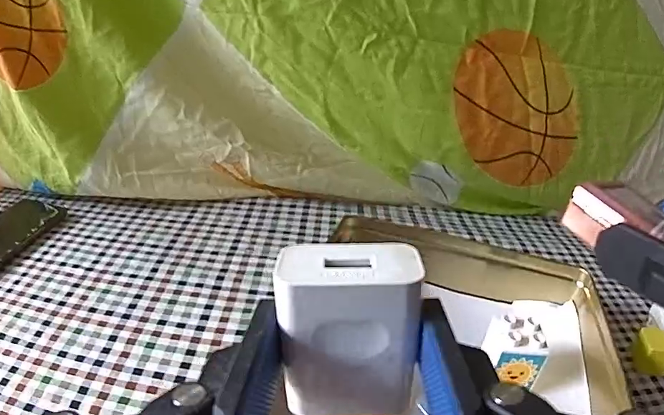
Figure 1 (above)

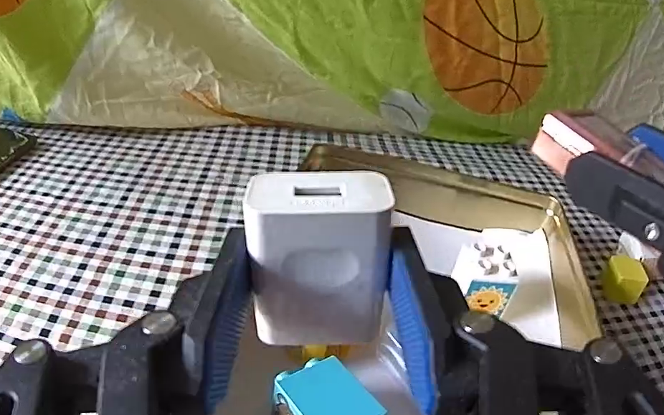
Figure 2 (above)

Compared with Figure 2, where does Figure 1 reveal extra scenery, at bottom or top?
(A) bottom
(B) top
(B) top
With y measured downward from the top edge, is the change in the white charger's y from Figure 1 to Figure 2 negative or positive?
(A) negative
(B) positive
(A) negative
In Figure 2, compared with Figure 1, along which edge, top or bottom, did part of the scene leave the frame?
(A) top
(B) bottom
(A) top
